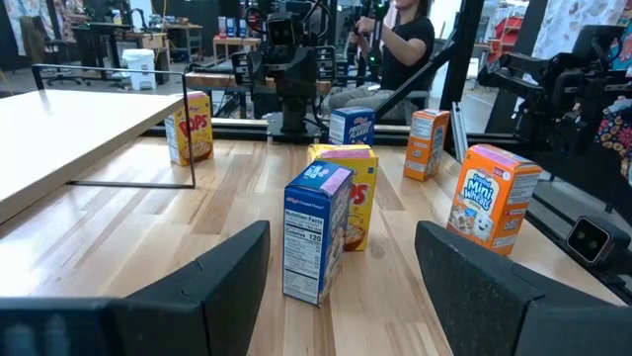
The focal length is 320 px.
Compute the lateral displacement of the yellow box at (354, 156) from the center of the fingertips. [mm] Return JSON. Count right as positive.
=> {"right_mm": 28}
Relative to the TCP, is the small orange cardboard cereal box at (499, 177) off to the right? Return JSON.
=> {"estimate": true}
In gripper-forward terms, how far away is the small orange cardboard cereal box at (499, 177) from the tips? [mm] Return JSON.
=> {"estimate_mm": 237}
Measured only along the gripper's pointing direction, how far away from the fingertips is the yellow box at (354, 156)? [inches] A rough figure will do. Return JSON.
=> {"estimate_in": 9}
